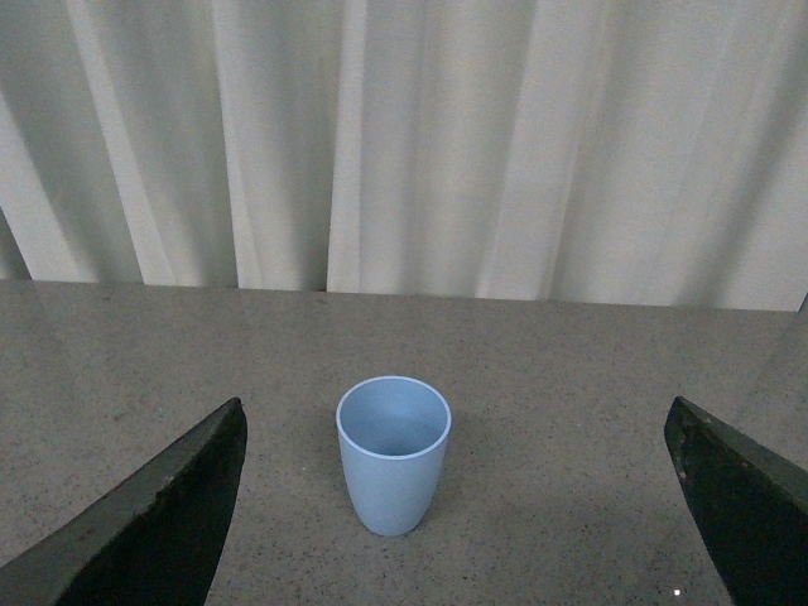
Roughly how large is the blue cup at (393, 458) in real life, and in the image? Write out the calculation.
Actual span ≈ 11.6 cm
Endpoints: (393, 376), (393, 535)
Span in the image = 535 - 376 = 159 px
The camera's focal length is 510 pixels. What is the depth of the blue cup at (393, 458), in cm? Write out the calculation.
Distance from the camera = focal length · actual span / span in the image = 510 · 11.6 / 159 = 37.2 cm
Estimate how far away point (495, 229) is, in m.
0.632
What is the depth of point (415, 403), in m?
0.380
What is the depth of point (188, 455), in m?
0.080
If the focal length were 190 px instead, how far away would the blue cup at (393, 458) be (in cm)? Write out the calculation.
Distance from the camera = focal length · actual span / span in the image = 190 · 11.6 / 159 = 13.9 cm
